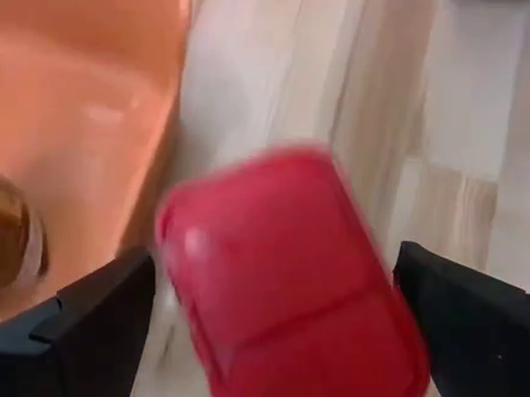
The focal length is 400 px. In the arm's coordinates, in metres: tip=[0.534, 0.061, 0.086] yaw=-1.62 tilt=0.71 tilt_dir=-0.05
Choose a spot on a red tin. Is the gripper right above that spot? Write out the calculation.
Red tin: pixel (283, 279)
Where the gripper would land: (274, 265)
Offset right in the image ≈ 0.000 m
Offset up in the image ≈ -0.007 m
Image right, in the arm's axes = (cos(yaw), sin(yaw)) = (cos(-1.62), sin(-1.62)) = (-0.049, -0.999)
Image up, in the arm's axes = (-sin(yaw), cos(yaw)) = (0.999, -0.049)
Move = offset right * image right + offset up * image up = 0.000 * (-0.049, -0.999) + (-0.007) * (0.999, -0.049) = (-0.007, 0.000) m
Goal = tip + move = (0.534, 0.061) + (-0.007, 0.000) = (0.527, 0.061) m
Distance to move = sqrt((-0.007)^2 + 0.000^2) = 0.007 m
Lined up (within 0.02 m)? 0.007 < 0.02, so yes
